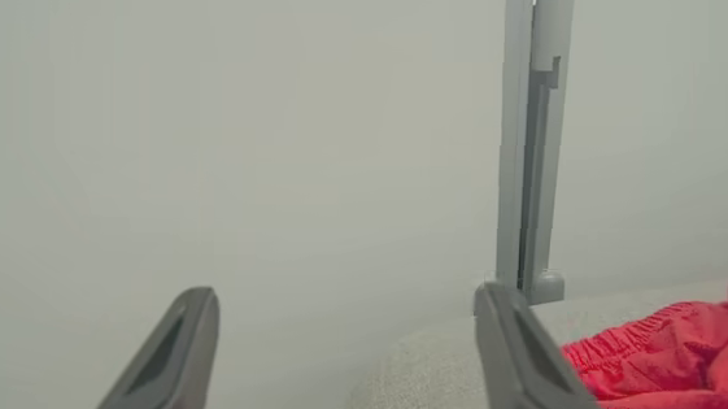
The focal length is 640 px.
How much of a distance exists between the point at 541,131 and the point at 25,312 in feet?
2.052

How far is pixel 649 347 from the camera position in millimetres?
295

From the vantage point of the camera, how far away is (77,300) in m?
0.704

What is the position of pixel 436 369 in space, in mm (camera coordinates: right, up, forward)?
(51, -116, 440)

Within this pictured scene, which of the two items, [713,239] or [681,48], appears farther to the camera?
[713,239]

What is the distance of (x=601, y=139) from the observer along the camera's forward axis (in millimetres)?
765

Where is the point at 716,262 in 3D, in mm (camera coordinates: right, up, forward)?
(467, -79, 852)

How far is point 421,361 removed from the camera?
0.456m

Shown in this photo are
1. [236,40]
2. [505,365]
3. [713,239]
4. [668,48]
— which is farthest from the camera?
[713,239]

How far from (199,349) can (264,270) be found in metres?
0.654

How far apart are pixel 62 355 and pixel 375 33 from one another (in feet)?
1.680

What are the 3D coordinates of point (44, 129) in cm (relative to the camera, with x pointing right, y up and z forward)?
(-32.4, 7.6, 63.7)

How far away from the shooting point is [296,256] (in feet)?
2.430

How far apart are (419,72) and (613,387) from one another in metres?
0.470

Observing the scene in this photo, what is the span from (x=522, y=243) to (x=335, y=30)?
0.349 meters

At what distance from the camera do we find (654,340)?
293mm

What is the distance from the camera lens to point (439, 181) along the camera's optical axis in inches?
29.29

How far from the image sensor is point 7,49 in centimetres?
60.8

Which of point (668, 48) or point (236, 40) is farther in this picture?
point (668, 48)

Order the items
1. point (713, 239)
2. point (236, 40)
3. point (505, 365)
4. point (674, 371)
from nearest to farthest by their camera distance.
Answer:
point (505, 365) → point (674, 371) → point (236, 40) → point (713, 239)

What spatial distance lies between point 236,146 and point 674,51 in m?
0.503

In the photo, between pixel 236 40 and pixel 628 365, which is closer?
pixel 628 365

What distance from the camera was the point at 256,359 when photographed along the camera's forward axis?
2.547ft
